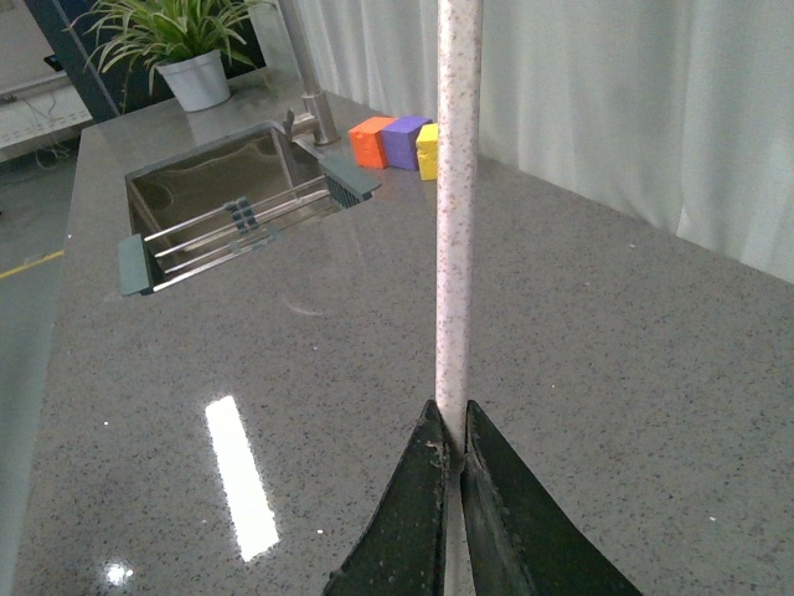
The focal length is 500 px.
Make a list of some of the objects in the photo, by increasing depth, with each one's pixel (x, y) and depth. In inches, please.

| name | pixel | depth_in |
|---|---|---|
| white curtain | [675, 116] | 18.3 |
| yellow cube | [427, 140] | 26.5 |
| purple cube | [398, 138] | 28.3 |
| orange cube | [365, 138] | 29.6 |
| metal faucet | [318, 121] | 34.6 |

